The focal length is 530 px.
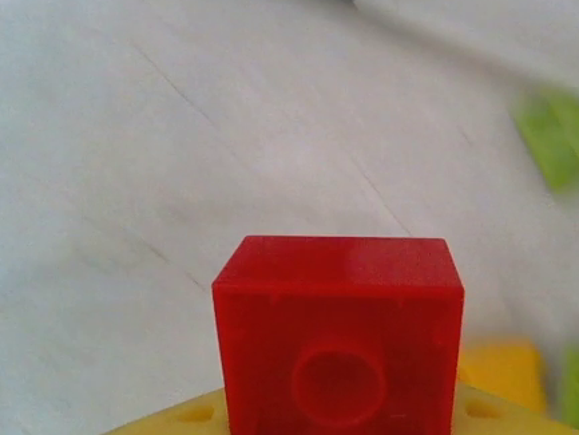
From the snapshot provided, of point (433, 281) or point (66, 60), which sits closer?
point (433, 281)

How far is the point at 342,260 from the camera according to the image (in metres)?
0.068

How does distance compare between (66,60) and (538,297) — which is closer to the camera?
(538,297)

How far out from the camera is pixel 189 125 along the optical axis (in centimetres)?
24.3

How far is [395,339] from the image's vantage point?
6.1 centimetres

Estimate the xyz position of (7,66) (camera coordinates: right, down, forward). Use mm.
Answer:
(-150, -81, 292)

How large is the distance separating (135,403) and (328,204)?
5.45 inches

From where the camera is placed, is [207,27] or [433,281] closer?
[433,281]

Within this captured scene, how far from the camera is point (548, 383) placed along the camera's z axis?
18.0 cm

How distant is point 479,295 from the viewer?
0.190m

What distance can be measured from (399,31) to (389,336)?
0.167 metres

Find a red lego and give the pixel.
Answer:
(337, 336)

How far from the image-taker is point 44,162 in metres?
0.282

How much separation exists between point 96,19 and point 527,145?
212 millimetres

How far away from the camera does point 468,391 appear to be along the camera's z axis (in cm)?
8.2

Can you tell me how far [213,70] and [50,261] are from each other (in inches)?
5.26

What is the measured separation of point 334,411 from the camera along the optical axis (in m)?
0.064

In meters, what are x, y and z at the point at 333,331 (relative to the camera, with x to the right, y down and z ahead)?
(0.005, 0.013, 0.062)
